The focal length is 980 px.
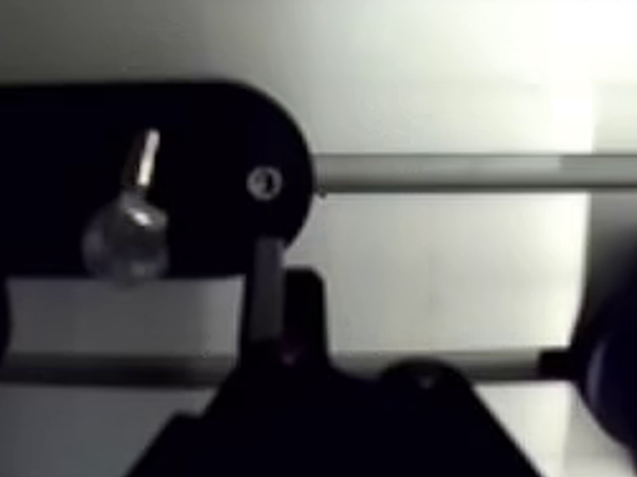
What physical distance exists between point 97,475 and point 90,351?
36mm

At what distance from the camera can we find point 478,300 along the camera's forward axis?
0.24 metres

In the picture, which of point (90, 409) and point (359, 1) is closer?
point (359, 1)

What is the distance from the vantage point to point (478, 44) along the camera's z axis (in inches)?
8.77

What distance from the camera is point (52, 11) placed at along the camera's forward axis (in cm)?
21.7

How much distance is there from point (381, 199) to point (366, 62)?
0.03m

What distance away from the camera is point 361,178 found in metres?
0.24

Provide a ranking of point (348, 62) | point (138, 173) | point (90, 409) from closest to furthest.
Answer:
point (138, 173) → point (348, 62) → point (90, 409)

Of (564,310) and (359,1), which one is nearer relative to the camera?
(359,1)

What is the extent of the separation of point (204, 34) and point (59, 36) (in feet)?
0.11

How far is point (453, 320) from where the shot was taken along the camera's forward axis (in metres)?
0.24

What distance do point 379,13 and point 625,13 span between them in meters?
0.06

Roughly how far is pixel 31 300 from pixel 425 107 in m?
0.11

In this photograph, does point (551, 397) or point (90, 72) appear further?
point (551, 397)

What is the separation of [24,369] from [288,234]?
83mm

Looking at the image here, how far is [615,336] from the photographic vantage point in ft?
0.76

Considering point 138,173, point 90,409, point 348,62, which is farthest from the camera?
point 90,409

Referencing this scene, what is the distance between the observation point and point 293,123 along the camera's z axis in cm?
21.8

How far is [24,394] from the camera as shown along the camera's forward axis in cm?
24.2

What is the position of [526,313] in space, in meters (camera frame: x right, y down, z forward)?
(0.052, 0.019, 0.239)

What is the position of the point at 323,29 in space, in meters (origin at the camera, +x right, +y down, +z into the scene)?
(0.001, -0.048, 0.221)

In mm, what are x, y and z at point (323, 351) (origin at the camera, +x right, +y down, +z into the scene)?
(1, 17, 148)

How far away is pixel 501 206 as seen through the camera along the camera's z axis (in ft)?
0.76
